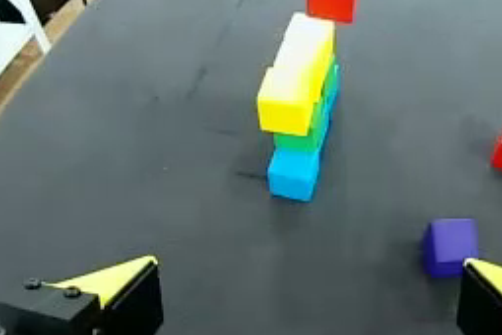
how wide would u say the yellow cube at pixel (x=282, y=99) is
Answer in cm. 3.3 cm
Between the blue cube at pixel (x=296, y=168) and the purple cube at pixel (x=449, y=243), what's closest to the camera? the purple cube
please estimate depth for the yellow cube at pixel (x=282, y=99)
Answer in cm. 24.9 cm
